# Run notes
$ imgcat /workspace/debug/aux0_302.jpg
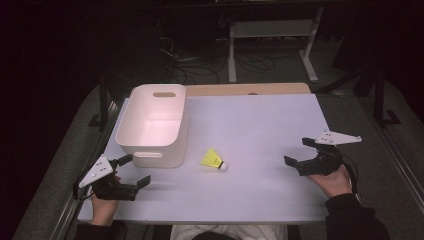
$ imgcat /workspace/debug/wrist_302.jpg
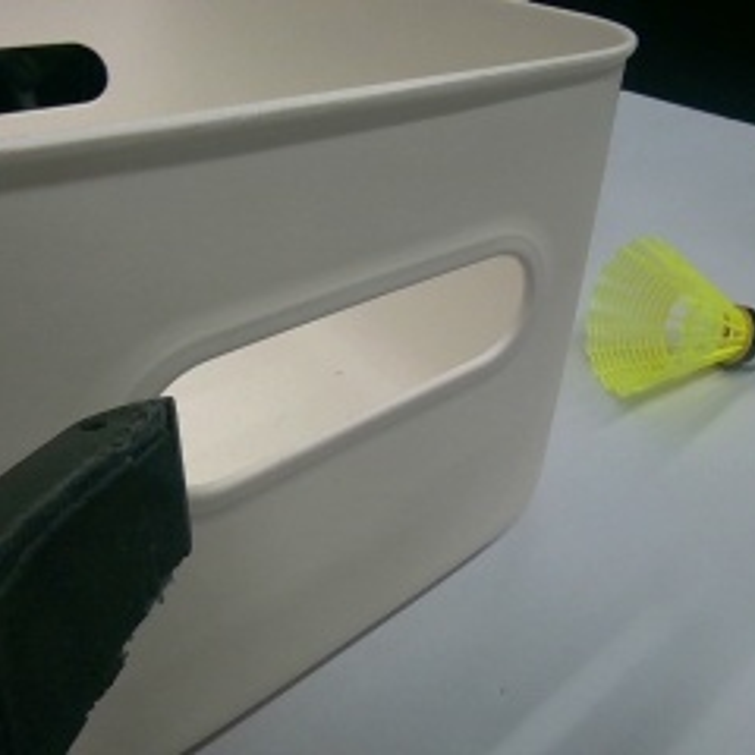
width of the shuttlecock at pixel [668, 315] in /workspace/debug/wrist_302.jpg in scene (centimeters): 6.0
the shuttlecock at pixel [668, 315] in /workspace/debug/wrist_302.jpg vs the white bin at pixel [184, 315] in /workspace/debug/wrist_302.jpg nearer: white bin
